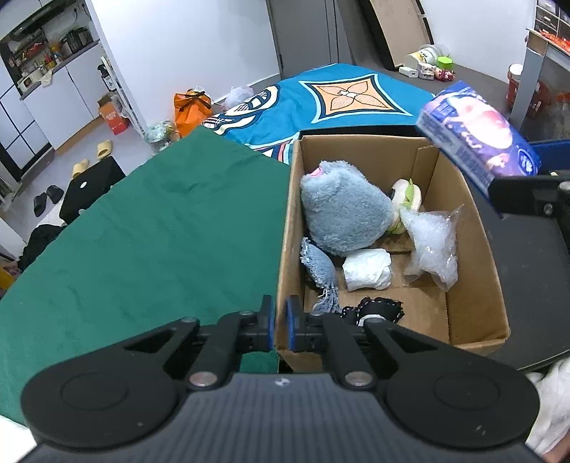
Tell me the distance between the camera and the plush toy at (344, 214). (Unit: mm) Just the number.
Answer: 208
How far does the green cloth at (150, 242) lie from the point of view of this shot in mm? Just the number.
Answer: 331
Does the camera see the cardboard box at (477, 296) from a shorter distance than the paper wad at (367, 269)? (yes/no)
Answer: yes
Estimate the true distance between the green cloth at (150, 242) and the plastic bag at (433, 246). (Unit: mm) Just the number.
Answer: 332
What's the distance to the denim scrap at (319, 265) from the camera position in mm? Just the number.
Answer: 198
